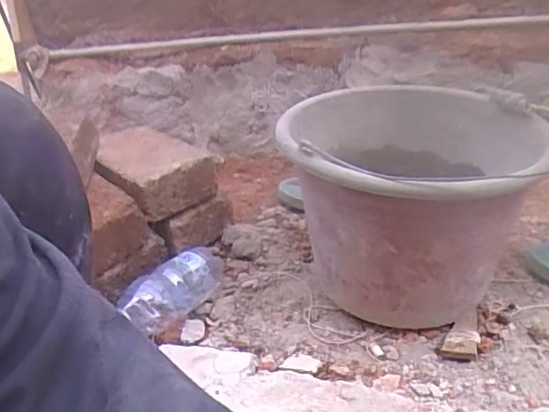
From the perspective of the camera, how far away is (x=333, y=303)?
61.2 cm

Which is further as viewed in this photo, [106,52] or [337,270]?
[106,52]

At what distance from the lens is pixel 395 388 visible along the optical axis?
491mm

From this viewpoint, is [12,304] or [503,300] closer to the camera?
[12,304]

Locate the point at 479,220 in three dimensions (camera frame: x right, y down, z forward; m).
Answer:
(0.180, 0.012, 0.462)

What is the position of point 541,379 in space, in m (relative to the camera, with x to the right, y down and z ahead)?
(0.242, 0.157, 0.479)

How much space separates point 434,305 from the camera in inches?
20.92

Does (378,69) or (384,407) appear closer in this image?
(384,407)

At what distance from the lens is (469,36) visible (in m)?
1.37

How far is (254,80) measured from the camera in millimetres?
1579

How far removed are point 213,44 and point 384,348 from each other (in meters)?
1.25

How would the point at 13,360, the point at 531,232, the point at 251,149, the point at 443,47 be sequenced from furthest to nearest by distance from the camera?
1. the point at 251,149
2. the point at 443,47
3. the point at 531,232
4. the point at 13,360

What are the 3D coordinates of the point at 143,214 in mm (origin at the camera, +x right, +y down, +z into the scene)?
(-150, 9, 626)

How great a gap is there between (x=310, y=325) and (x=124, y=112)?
139.4 centimetres

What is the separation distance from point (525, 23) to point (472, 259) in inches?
45.46

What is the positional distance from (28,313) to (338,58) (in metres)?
1.40

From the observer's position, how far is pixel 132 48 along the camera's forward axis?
5.696 feet

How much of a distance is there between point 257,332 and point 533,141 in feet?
1.18

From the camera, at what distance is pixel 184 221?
0.68m

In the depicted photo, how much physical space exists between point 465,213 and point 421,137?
21.6cm

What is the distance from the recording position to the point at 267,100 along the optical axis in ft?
5.34

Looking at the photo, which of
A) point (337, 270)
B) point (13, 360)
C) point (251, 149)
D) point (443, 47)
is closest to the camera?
point (13, 360)

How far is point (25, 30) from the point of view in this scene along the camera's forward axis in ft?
7.05
